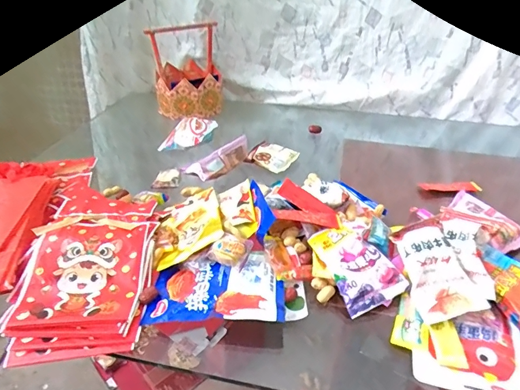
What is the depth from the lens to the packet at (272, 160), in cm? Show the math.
Opposite edges: (251, 151), (289, 166)
Real size across the view ≈ 8.5 cm
Size in the image = √((289 - 251)² + (166 - 151)²) = 41 px
Focal length ≈ 390 px
Depth = focal length · real size / size in the image = 390 · 8.5 / 41 = 80.9 cm
